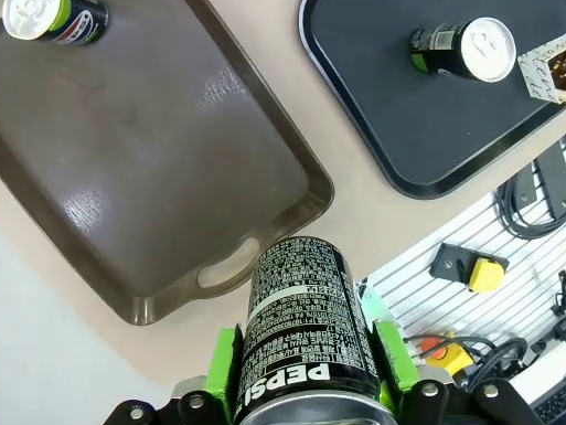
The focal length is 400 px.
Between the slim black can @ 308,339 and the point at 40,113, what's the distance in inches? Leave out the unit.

15.3

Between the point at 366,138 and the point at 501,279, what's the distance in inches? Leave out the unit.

19.0

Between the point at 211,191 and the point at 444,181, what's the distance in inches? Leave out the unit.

10.1

